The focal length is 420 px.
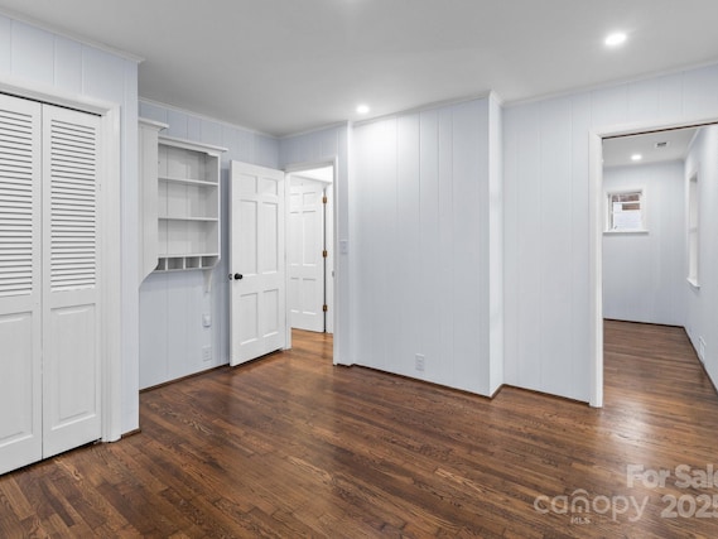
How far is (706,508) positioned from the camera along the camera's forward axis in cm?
208

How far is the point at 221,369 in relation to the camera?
431cm

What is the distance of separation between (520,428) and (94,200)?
3.23 meters

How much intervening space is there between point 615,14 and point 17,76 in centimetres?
331

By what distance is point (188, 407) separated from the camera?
131 inches

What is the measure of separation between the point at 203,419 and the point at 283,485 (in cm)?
112

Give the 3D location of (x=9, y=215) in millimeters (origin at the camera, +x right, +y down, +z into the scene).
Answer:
(-1938, -301, 2302)

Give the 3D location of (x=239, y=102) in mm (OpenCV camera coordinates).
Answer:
(-1075, -1492, 3749)

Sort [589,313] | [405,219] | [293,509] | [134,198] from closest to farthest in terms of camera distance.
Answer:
[293,509] < [134,198] < [589,313] < [405,219]

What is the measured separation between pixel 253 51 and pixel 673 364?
502 cm

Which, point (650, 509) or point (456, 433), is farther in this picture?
point (456, 433)

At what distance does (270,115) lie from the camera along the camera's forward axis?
4106 mm

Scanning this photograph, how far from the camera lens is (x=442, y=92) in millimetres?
3489

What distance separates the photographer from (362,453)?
8.59 feet

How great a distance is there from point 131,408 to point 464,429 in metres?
2.30

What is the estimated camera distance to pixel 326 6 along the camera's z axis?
227 centimetres

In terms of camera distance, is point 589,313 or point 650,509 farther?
point 589,313

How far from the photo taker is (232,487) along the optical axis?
2.24 metres

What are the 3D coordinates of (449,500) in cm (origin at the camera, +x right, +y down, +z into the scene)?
(46, 117, 214)

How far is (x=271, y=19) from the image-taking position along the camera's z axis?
2.39m

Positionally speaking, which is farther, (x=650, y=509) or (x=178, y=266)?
(x=178, y=266)

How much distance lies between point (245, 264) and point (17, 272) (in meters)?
2.23

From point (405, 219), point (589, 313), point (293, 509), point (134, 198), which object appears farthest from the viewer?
point (405, 219)
